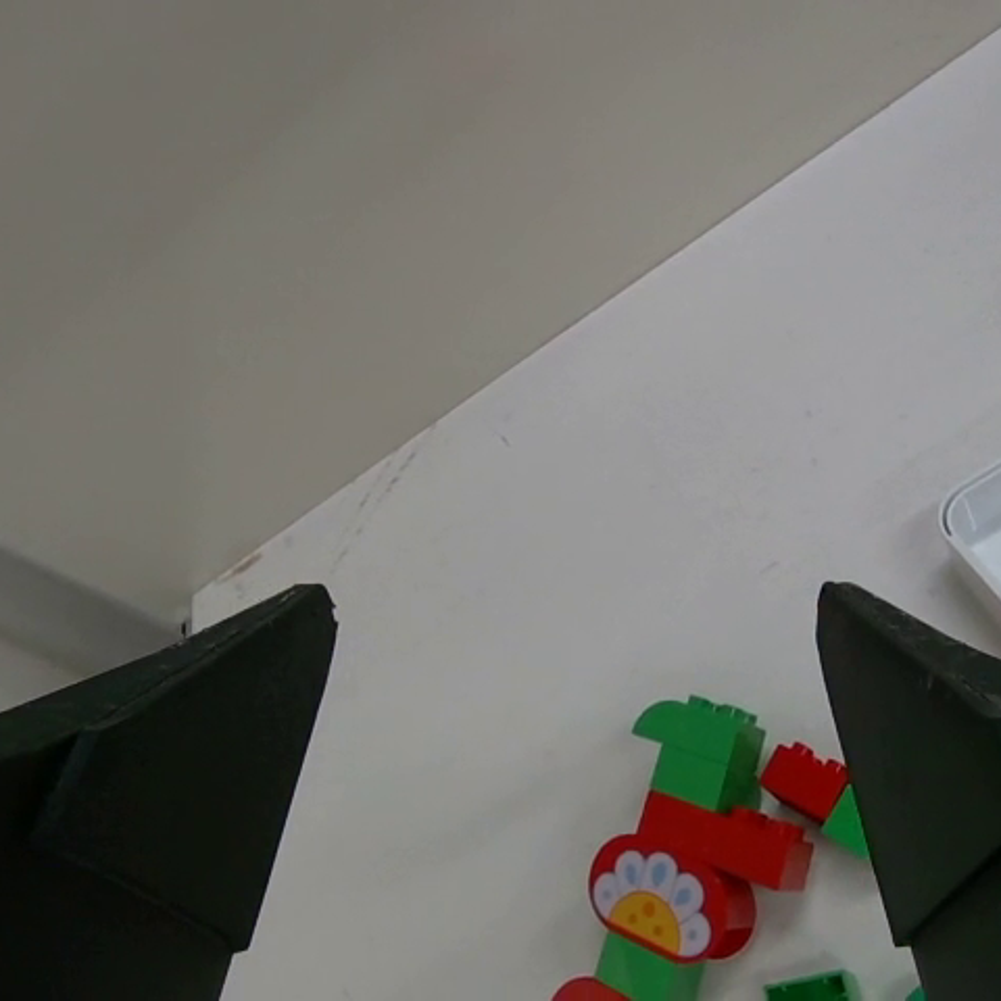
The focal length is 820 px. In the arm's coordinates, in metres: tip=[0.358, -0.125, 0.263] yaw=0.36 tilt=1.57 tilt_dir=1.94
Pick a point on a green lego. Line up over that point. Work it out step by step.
Green lego: pixel (628, 968)
Going straight down, the gripper lands at: (874, 901)
Offset right in the picture ~ -0.091 m
Offset up in the picture ~ -0.021 m
Picture right, in the arm's axes = (cos(yaw), sin(yaw)) = (cos(0.36), sin(0.36)) = (0.936, 0.352)
Picture up, in the arm's axes = (-sin(yaw), cos(yaw)) = (-0.352, 0.936)
Move = offset right * picture right + offset up * picture up = -0.091 * (0.936, 0.352) + (-0.021) * (-0.352, 0.936) = (-0.078, -0.052) m
Goal = tip + move = (0.358, -0.125) + (-0.078, -0.052) = (0.280, -0.177) m
Length of the move = sqrt((-0.078)**2 + (-0.052)**2) = 0.094 m
Lined up already (within 0.02 m)? 0.094 >= 0.02, so no
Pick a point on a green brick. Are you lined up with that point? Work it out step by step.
Green brick: pixel (712, 730)
Going straight down, the gripper lands at: (874, 901)
Offset right in the picture ~ -0.042 m
Offset up in the picture ~ 0.060 m
Picture right, in the arm's axes = (cos(yaw), sin(yaw)) = (cos(0.36), sin(0.36)) = (0.936, 0.352)
Picture up, in the arm's axes = (-sin(yaw), cos(yaw)) = (-0.352, 0.936)
Move = offset right * picture right + offset up * picture up = -0.042 * (0.936, 0.352) + 0.060 * (-0.352, 0.936) = (-0.060, 0.041) m
Goal = tip + move = (0.358, -0.125) + (-0.060, 0.041) = (0.298, -0.084) m
Length of the move = sqrt((-0.060)**2 + 0.041**2) = 0.073 m
Lined up (within 0.02 m)? 0.073 >= 0.02, so no
